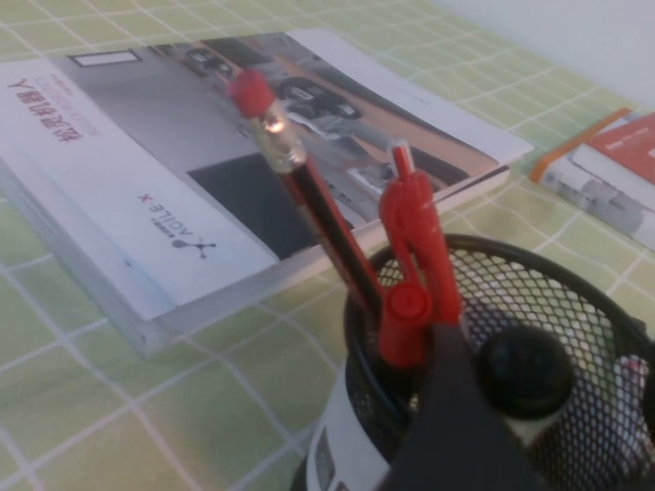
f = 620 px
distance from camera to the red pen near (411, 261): 17.8 centimeters
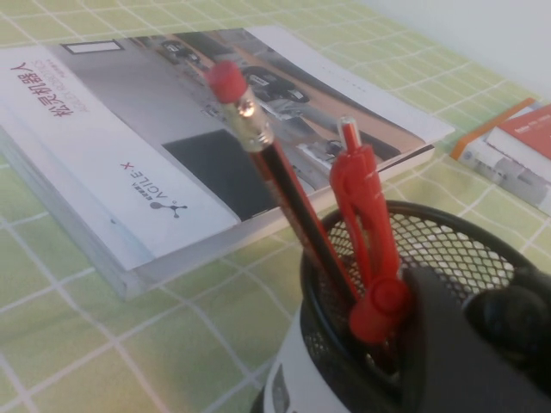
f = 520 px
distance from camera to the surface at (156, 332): 24.3 centimeters
